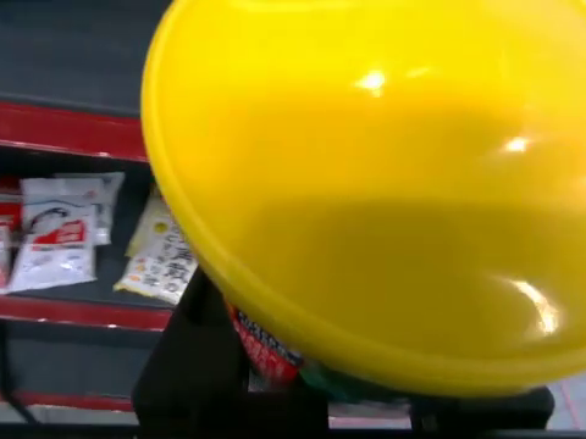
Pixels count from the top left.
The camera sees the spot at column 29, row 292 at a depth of 68.3cm.
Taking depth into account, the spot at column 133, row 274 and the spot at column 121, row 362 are 41.5cm apart.
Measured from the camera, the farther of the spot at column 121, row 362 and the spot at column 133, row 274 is the spot at column 121, row 362.
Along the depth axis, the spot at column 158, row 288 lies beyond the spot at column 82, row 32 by 22.4cm.
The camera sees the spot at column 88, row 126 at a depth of 37.9cm.
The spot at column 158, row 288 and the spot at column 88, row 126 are 38.6cm apart.
